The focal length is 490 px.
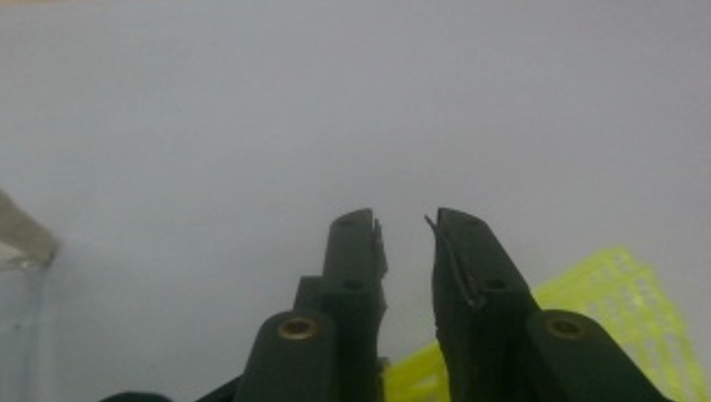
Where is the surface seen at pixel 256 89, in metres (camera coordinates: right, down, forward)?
(-0.043, -0.048, 0.212)

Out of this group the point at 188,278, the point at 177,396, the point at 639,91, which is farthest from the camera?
the point at 639,91

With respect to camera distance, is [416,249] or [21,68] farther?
[21,68]

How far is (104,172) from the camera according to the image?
175mm

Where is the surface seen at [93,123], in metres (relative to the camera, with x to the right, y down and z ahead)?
(-0.101, -0.030, 0.191)

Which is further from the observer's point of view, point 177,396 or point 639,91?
point 639,91

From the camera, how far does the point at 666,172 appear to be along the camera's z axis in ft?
0.655

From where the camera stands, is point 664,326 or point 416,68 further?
point 416,68

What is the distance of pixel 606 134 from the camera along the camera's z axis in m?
0.212

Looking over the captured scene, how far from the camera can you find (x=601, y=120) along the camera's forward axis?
0.218 meters

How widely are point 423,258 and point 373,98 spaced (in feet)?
0.274

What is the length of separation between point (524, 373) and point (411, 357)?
0.061m

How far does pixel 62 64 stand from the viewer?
212 millimetres

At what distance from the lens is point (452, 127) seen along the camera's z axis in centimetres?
20.6

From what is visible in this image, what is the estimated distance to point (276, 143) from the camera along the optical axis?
19.2 cm

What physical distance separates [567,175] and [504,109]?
42 millimetres

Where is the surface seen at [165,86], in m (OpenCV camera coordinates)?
(-0.080, -0.048, 0.208)

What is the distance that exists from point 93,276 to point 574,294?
15.2 centimetres

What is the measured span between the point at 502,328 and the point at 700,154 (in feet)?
0.620

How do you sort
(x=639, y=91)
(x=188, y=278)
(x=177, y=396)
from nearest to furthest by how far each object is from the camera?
(x=177, y=396), (x=188, y=278), (x=639, y=91)

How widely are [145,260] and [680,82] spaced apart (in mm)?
256

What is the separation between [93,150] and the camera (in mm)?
182

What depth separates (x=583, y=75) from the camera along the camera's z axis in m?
0.240
